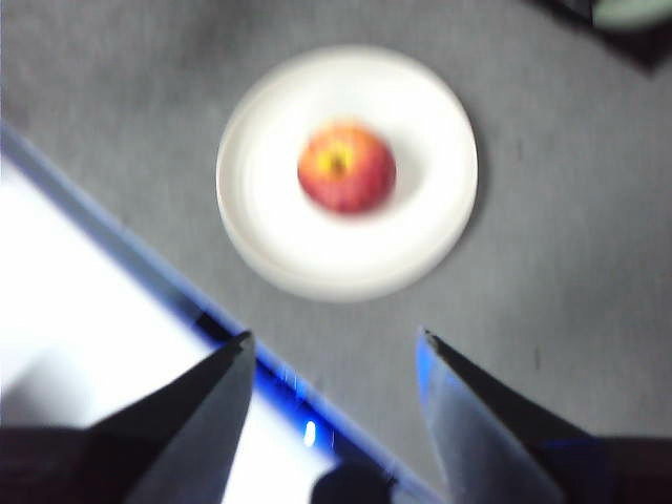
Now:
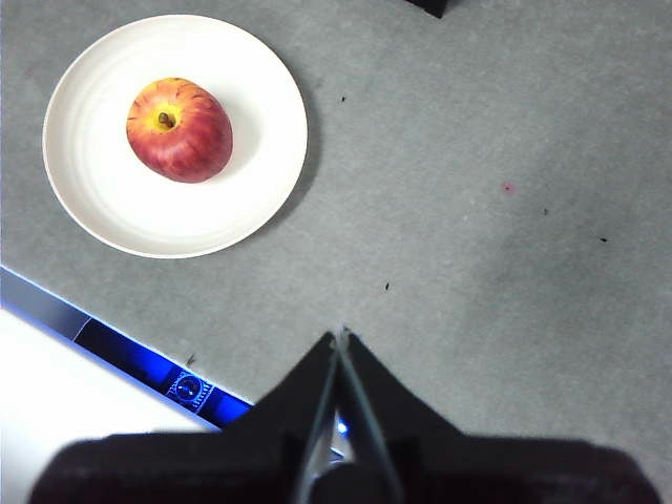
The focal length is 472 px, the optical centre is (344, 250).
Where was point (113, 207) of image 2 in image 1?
[270, 229]
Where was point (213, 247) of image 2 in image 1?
[357, 287]
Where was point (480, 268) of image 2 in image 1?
[654, 365]
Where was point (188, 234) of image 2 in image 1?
[334, 268]
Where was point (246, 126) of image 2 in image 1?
[409, 164]
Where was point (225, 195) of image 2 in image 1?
[376, 234]
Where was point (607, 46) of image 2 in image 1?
out of view
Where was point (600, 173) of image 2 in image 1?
out of view
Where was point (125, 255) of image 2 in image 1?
[272, 277]
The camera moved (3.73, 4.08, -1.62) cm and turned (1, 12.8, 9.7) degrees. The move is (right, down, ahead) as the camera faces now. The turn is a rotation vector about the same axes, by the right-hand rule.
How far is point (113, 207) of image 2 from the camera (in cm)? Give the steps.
Match in image 1: (270, 229)
Lens distortion: small
Corrected for the turn = (270, 229) rotated by (-1, -12.8, -9.7) degrees = (155, 259)
Disparity in y = 259 - 207 = 52 px
Pixels from centre = 259 - 250 = 9 px
Depth = (focal length * move down - pixels from centre * move ahead) / disparity = (472 * 4.08 - 9 * (-1.62)) / 52 = (1925.76 - (-14.58)) / 52 = 1940.34 / 52 = 37.3 cm
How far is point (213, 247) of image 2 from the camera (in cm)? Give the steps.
Match in image 1: (357, 287)
Lens distortion: small
Corrected for the turn = (357, 287) rotated by (-1, -12.8, -9.7) degrees = (258, 302)
Disparity in y = 302 - 247 = 55 px
Pixels from centre = 302 - 250 = 52 px
Depth = (focal length * move down - pixels from centre * move ahead) / disparity = (472 * 4.08 - 52 * (-1.62)) / 55 = (1925.76 - (-84.24)) / 55 = 2010 / 55 = 36.5 cm
